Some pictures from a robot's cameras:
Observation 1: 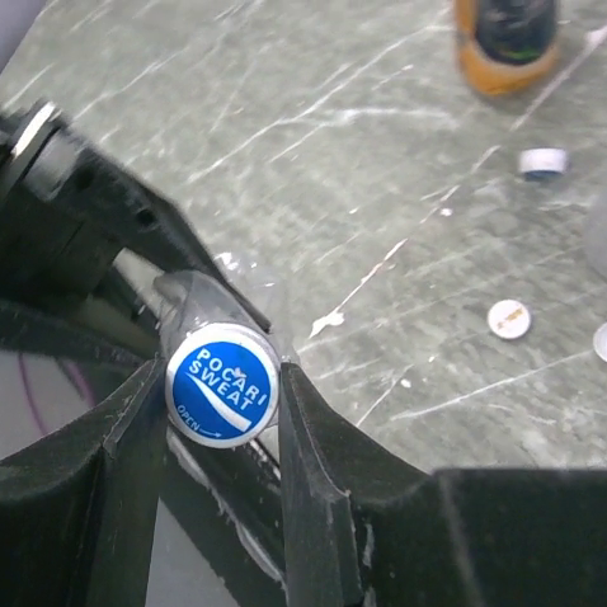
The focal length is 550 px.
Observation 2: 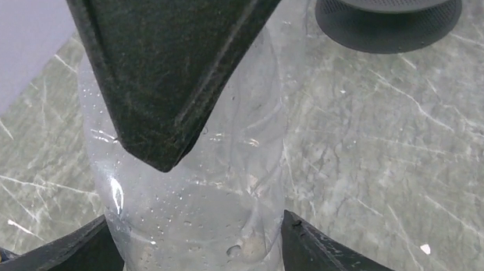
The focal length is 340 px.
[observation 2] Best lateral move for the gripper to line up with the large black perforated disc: right.
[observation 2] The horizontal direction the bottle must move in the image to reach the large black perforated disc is right.
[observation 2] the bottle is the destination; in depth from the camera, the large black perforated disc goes closer
